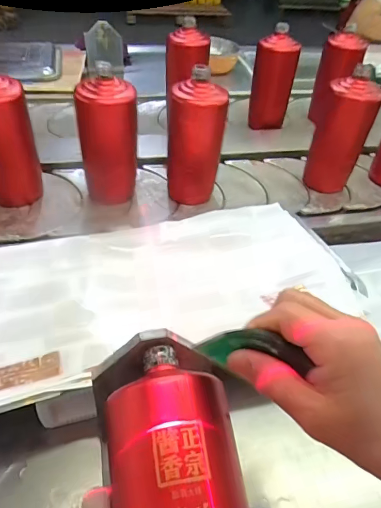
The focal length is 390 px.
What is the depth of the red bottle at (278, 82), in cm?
78.4
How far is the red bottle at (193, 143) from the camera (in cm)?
57.9
